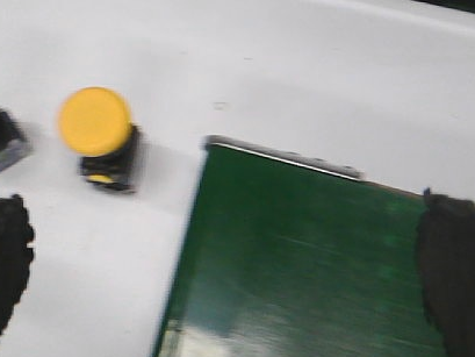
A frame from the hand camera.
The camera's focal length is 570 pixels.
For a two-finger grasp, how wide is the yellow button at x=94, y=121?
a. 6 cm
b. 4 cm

b. 4 cm

